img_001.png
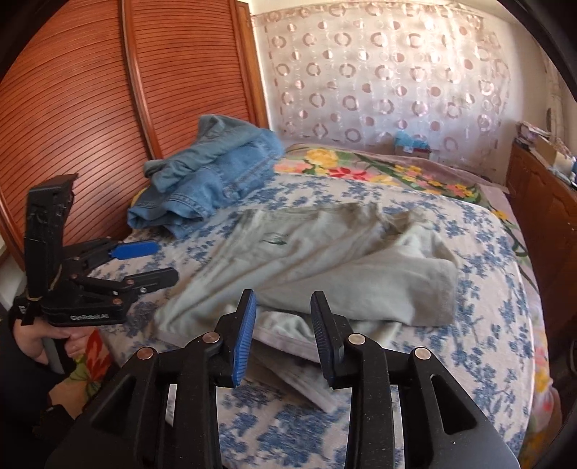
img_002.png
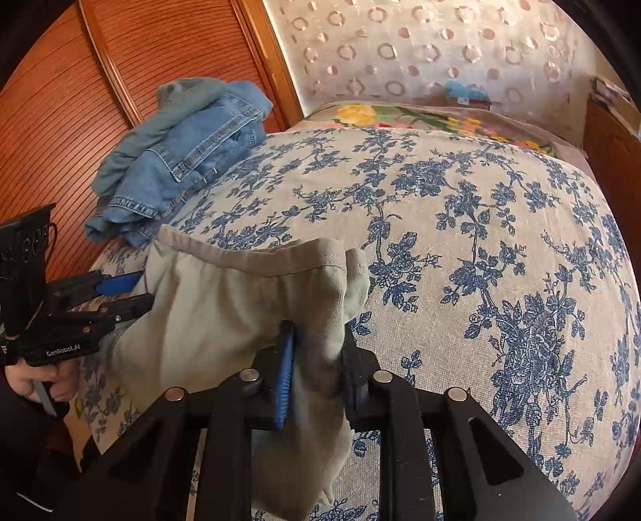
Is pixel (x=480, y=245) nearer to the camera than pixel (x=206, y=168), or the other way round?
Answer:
pixel (x=480, y=245)
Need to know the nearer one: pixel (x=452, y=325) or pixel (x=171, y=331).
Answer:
pixel (x=452, y=325)
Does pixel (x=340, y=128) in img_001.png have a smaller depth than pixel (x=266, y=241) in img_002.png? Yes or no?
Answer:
no
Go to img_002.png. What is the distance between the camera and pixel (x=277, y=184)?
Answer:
258 millimetres
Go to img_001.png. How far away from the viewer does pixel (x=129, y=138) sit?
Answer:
684 millimetres
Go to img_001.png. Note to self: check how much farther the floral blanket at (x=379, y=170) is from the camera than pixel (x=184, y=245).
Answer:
766 millimetres
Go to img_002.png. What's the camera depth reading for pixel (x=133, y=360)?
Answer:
146 millimetres
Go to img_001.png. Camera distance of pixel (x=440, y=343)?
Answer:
158 millimetres
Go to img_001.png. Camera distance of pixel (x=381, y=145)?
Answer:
1792 millimetres
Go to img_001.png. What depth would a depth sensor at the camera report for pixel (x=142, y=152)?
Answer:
760 millimetres
